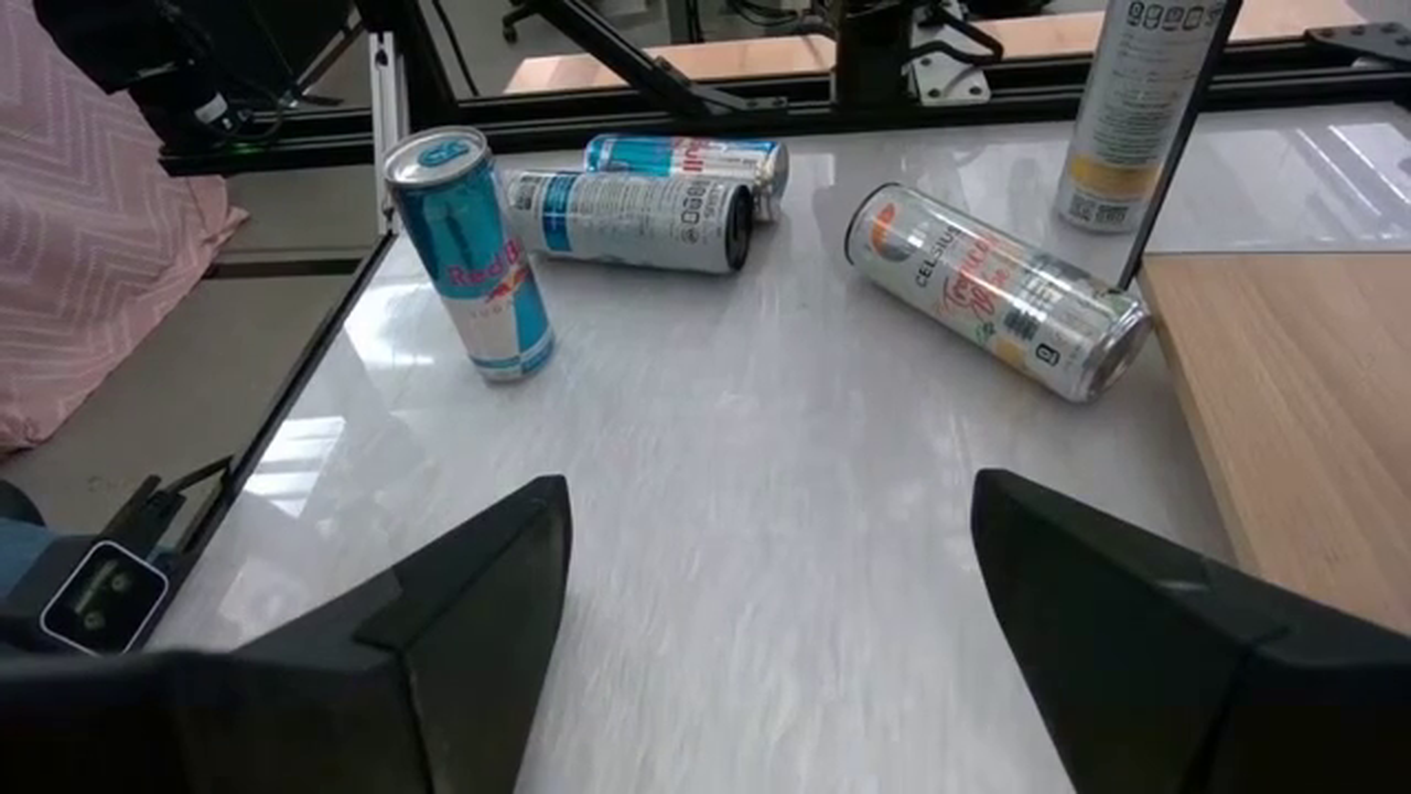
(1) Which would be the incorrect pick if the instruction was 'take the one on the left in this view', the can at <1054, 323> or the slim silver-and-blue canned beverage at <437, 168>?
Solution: the can
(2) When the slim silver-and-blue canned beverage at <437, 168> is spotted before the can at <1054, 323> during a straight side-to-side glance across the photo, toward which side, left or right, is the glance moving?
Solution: right
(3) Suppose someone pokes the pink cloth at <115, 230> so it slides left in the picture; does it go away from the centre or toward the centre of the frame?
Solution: away from the centre
